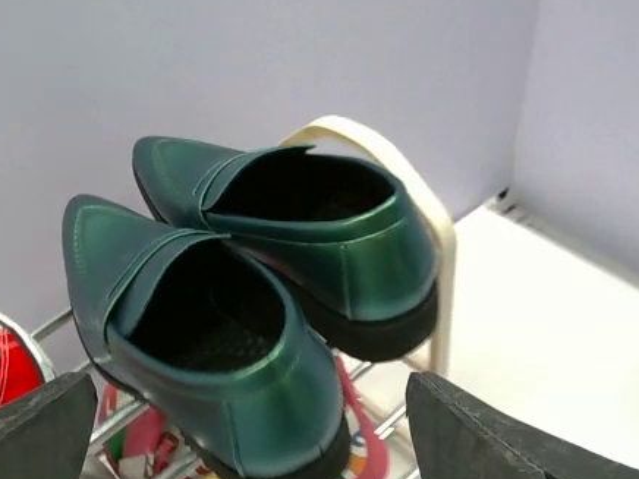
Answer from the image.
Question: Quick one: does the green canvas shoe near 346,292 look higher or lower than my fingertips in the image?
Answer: higher

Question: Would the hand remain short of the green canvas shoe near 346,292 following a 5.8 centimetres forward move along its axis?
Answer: yes

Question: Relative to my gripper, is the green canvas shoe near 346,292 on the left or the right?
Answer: right

